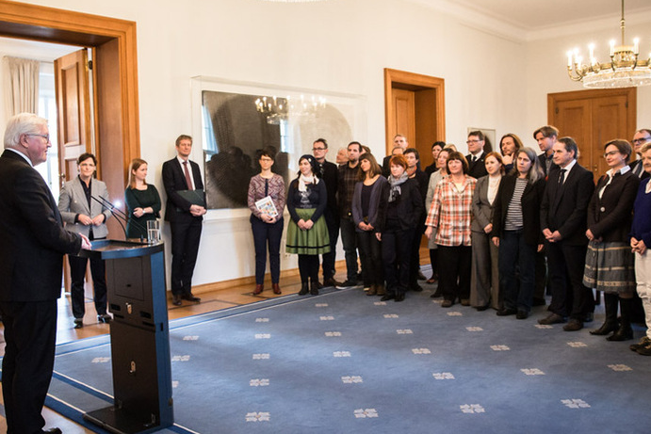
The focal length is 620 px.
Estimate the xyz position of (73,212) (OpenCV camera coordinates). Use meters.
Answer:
(-2.17, -0.04, 5.17)

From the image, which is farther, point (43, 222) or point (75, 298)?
point (75, 298)

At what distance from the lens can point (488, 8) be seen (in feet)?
34.5

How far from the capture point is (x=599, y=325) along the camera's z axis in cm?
511

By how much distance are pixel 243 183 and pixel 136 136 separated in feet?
4.80

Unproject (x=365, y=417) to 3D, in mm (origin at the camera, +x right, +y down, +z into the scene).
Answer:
(203, 1043, 3221)

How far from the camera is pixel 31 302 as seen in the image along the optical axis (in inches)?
104

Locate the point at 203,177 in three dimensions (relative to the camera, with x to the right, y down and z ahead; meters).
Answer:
(-1.29, -0.42, 6.50)

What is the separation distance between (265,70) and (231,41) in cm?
55

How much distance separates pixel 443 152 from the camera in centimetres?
646

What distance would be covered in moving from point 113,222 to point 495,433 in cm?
431

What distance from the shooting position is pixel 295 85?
295 inches

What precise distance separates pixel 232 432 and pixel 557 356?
94.1 inches

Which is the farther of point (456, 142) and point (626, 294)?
point (456, 142)

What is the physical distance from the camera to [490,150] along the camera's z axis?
34.7 feet

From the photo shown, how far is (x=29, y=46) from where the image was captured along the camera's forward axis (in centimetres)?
872

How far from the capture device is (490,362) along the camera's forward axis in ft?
13.6

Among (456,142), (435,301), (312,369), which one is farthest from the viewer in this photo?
(456,142)

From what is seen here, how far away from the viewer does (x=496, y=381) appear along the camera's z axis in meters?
3.78

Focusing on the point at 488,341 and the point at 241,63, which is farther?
the point at 241,63

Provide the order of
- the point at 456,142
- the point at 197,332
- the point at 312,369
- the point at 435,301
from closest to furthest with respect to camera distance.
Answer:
the point at 312,369
the point at 197,332
the point at 435,301
the point at 456,142

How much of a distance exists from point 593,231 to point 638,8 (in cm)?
780

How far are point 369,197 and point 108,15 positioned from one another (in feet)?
10.0
